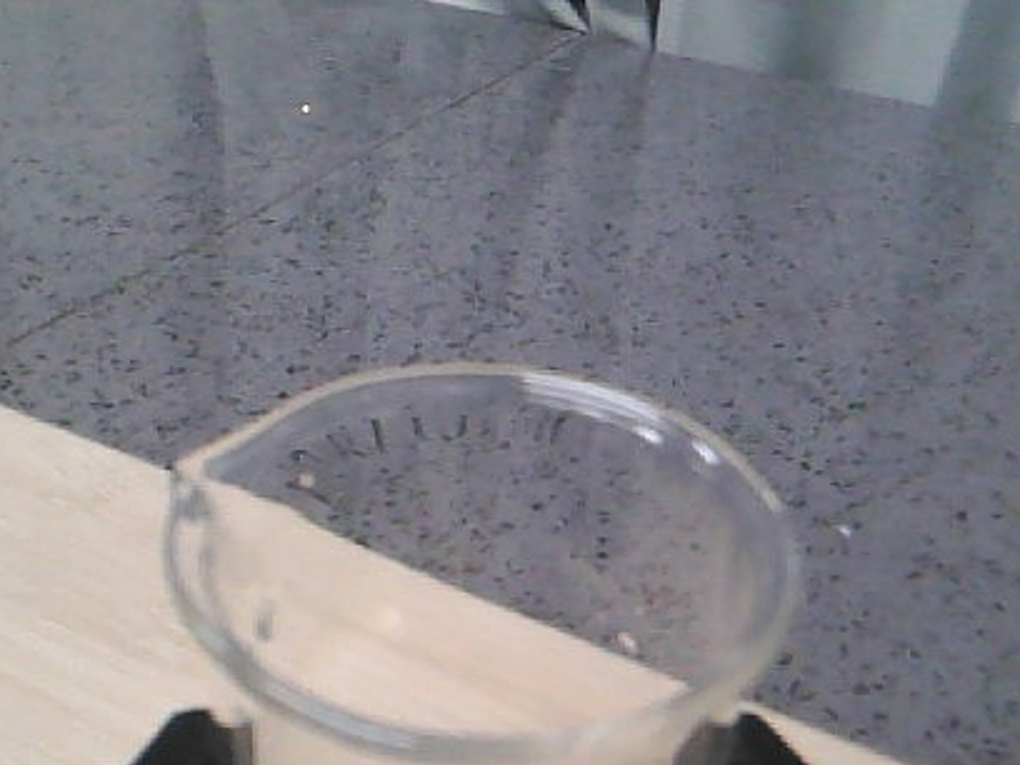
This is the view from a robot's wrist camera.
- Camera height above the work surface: 0.139 meters
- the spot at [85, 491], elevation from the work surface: 0.020 meters
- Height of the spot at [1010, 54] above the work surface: 0.016 meters
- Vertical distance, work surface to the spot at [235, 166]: 0.000 meters
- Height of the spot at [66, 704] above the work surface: 0.019 meters
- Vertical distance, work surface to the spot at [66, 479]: 0.020 meters
